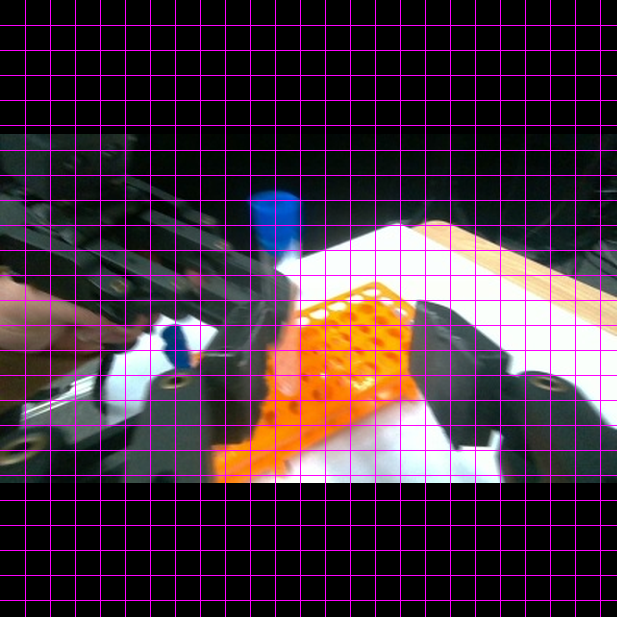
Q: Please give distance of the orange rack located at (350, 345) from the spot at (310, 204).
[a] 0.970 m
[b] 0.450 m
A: a
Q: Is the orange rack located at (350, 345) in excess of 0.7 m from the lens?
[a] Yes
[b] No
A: b
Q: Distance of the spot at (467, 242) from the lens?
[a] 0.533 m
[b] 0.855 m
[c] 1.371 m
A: a
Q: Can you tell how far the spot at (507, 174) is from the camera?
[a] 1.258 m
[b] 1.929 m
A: a
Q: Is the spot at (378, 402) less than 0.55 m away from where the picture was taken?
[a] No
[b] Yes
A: b
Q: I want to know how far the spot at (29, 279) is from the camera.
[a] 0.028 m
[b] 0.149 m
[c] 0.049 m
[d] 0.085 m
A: b
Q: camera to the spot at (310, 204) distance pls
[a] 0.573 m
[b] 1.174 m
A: b
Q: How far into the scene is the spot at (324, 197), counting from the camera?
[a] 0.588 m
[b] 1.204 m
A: b
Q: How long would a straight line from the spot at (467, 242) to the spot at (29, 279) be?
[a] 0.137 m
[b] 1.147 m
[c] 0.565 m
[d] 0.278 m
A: c
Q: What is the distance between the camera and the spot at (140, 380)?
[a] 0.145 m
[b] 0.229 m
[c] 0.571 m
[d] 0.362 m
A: d
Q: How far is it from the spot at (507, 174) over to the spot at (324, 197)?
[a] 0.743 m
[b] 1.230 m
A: a
